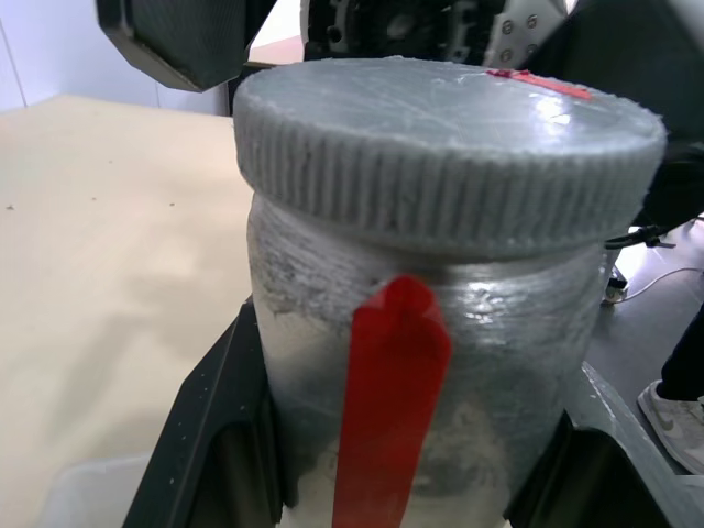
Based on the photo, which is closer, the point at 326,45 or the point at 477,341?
the point at 477,341

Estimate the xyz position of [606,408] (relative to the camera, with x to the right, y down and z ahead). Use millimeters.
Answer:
(37, 21, 62)

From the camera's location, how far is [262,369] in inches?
2.57

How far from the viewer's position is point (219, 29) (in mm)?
74

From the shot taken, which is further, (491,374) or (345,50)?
(345,50)

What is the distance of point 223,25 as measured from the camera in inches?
2.94

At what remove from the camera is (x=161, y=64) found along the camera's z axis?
0.068 m

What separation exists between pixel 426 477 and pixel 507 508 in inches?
0.68

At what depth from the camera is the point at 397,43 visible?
0.113 metres

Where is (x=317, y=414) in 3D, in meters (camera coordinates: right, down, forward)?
(-0.005, 0.020, 0.058)

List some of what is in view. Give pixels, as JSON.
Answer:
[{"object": "clear jar", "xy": [440, 418]}, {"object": "lid", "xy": [440, 132]}]

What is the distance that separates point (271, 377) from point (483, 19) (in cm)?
10.6

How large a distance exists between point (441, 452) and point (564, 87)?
0.060m

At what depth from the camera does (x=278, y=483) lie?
0.219 ft

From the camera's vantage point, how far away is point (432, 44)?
11.3 cm

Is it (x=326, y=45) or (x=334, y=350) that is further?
(x=326, y=45)

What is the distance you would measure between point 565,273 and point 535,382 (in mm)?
15

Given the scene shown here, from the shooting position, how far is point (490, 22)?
11.3 centimetres
